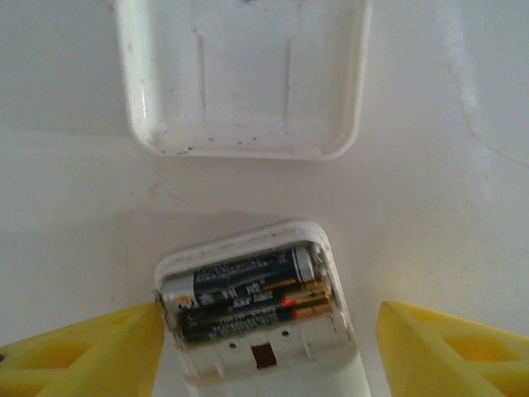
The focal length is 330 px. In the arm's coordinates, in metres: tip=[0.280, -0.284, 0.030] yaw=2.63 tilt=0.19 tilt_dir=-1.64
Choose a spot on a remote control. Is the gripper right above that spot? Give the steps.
Remote control: pixel (277, 361)
Going straight down, the gripper lands at: (270, 319)
Error right in the image ~ 0.002 m
Error up in the image ~ -0.009 m
Image right, in the arm's axes = (cos(yaw), sin(yaw)) = (cos(2.63), sin(2.63)) = (-0.872, 0.490)
Image up, in the arm's axes = (-sin(yaw), cos(yaw)) = (-0.490, -0.872)
Move = error right * image right + error up * image up = 0.002 * (-0.872, 0.490) + (-0.009) * (-0.490, -0.872) = (0.003, 0.009) m
Goal = tip + move = (0.280, -0.284) + (0.003, 0.009) = (0.283, -0.275) m
Length of the move = sqrt(0.003**2 + 0.009**2) = 0.009 m
Lined up (within 0.02 m)? 0.009 < 0.02, so yes
